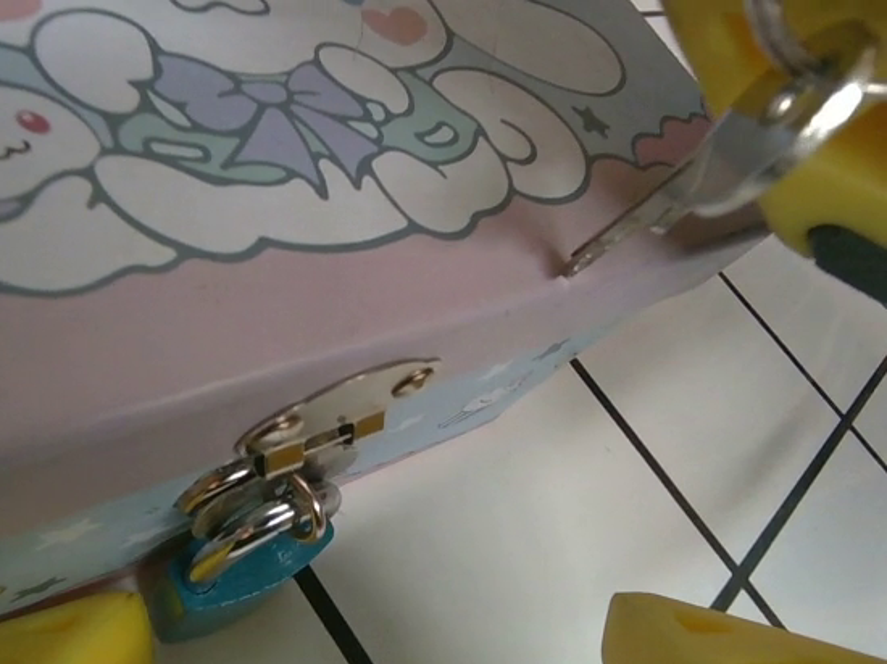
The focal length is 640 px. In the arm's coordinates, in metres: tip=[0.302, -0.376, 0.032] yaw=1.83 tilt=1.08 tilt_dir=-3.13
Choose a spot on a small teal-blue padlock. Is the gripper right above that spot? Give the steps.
Small teal-blue padlock: at (242, 568)
Where the gripper would land: (320, 649)
Error right in the image ~ -0.019 m
Error up in the image ~ 0.008 m
Image right, in the arm's axes = (cos(yaw), sin(yaw)) = (cos(1.83), sin(1.83)) = (-0.256, 0.967)
Image up, in the arm's axes = (-sin(yaw), cos(yaw)) = (-0.967, -0.256)
Move = error right * image right + error up * image up = -0.019 * (-0.256, 0.967) + 0.008 * (-0.967, -0.256) = (-0.003, -0.020) m
Target = tip + move = (0.302, -0.376) + (-0.003, -0.020) = (0.299, -0.396) m
Distance to move = sqrt((-0.003)**2 + (-0.020)**2) = 0.02022 m
Lined up (within 0.02 m)? 0.02022 >= 0.02, so no
